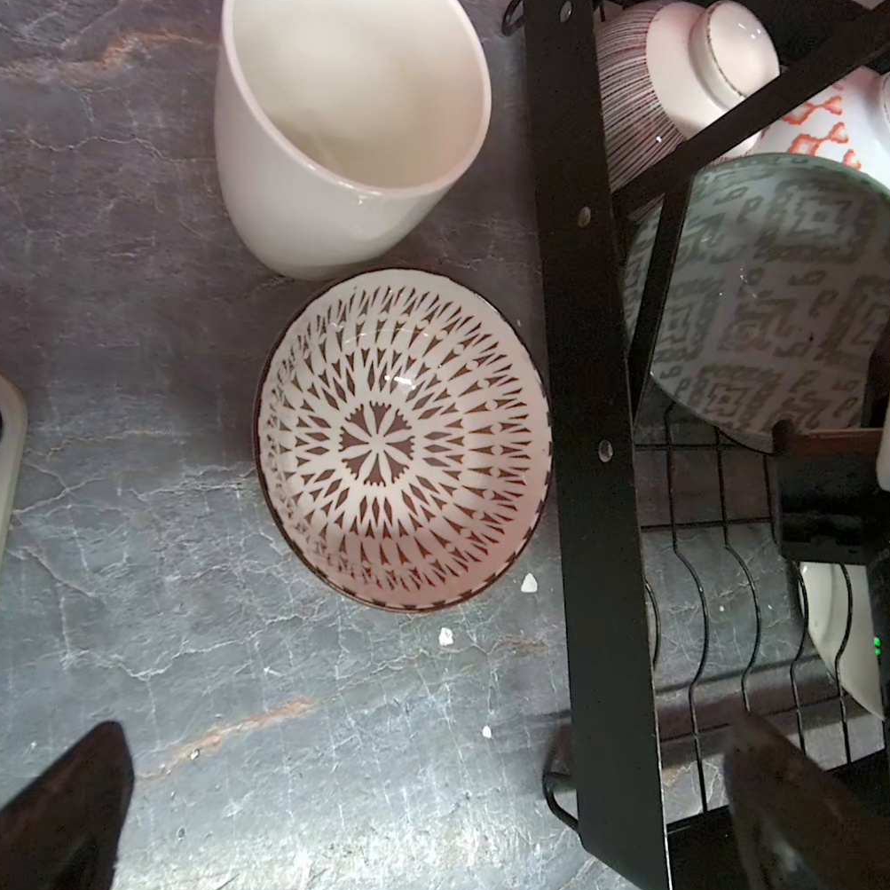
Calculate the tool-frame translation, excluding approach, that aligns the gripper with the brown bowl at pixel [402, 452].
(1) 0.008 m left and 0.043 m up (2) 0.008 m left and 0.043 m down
(2) 0.008 m left and 0.043 m down
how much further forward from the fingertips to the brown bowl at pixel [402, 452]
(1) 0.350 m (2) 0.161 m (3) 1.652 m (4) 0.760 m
(2) 0.161 m
